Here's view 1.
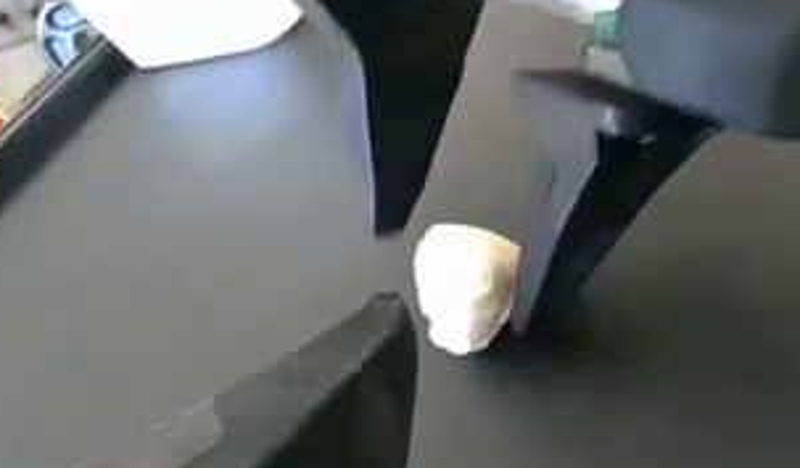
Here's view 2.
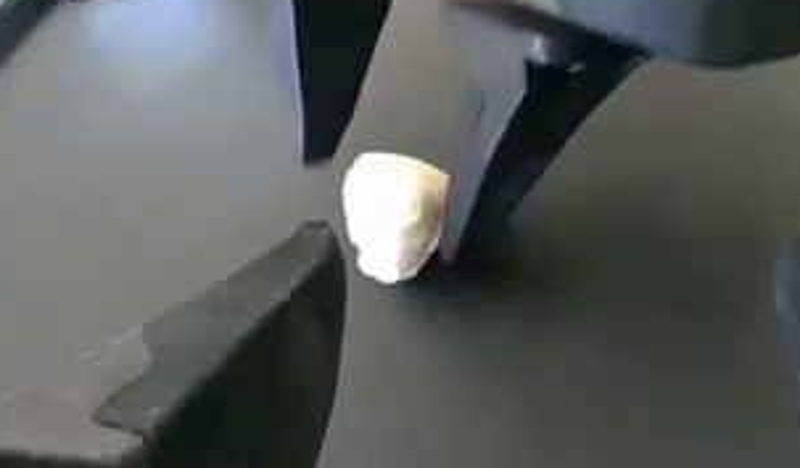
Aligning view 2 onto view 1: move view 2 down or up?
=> down
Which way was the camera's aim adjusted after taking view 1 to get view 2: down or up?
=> down
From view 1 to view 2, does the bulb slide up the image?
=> yes
